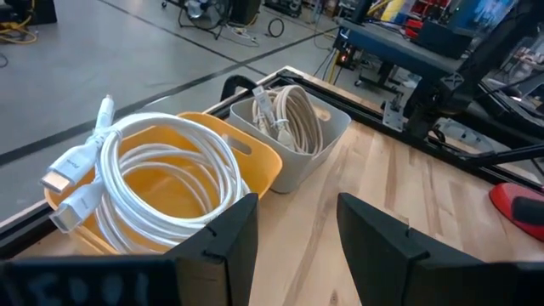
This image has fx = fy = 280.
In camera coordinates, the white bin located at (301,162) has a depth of fifteen inches.
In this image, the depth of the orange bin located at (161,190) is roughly fourteen inches.
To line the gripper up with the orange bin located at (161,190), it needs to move six inches to the left.
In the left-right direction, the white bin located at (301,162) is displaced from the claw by one inch to the right.
